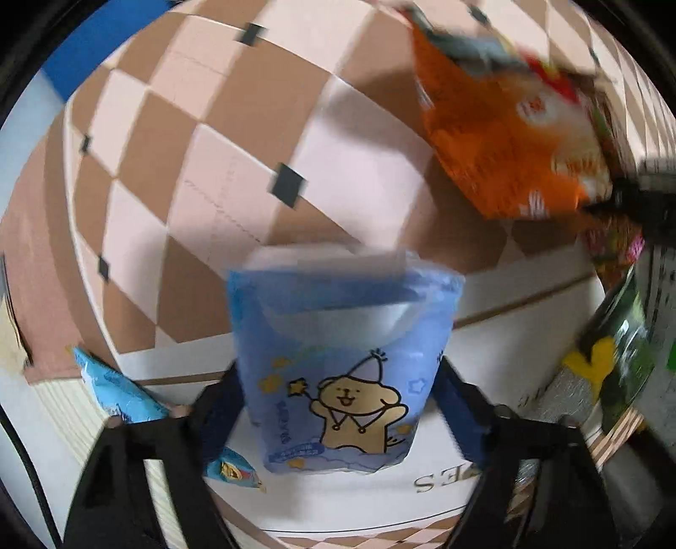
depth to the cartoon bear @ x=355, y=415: 81 millimeters.
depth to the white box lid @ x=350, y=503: 173 millimeters.
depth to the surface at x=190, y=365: 137 millimeters.
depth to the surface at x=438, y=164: 106 millimeters.
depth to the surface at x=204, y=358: 135 millimeters.
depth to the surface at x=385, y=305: 69 millimeters.
